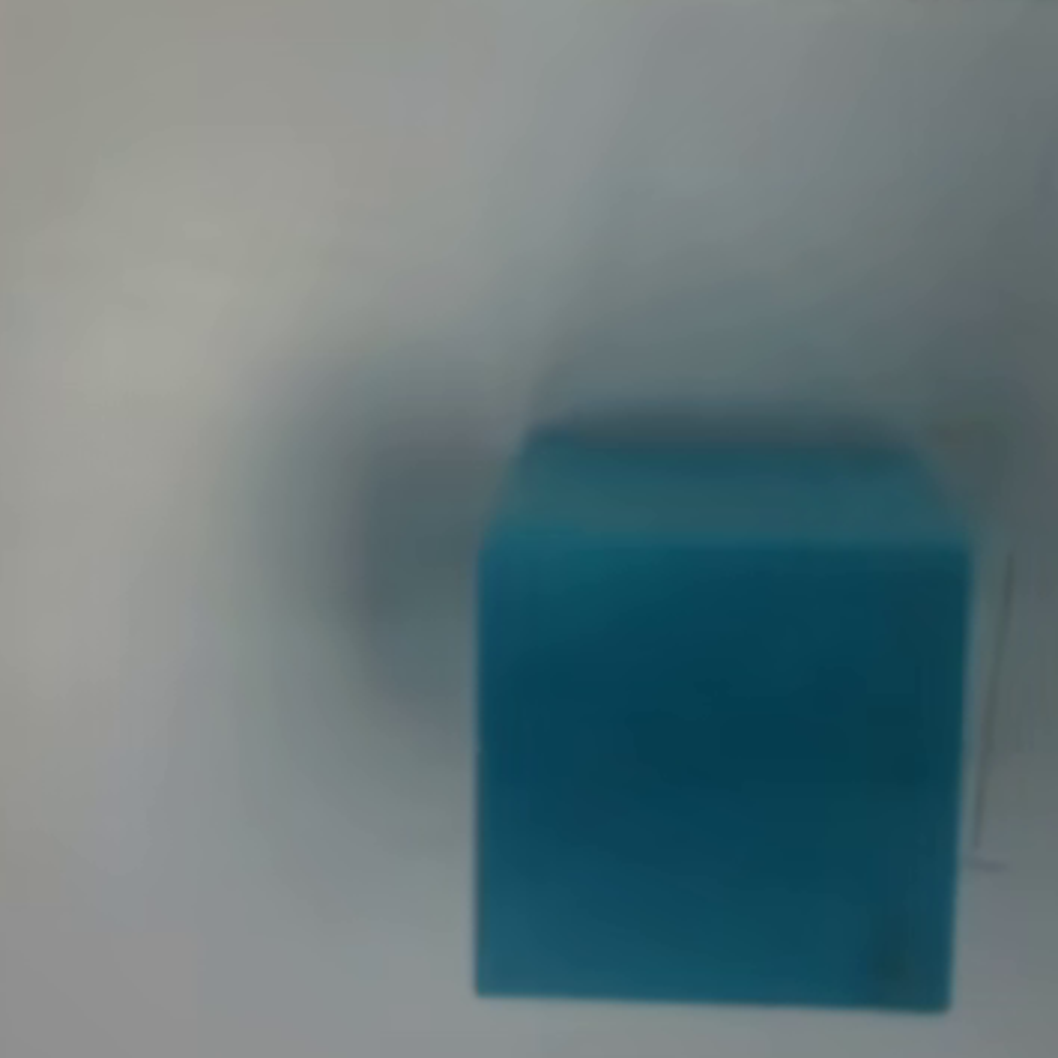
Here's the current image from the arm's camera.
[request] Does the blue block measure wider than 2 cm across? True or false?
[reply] True.
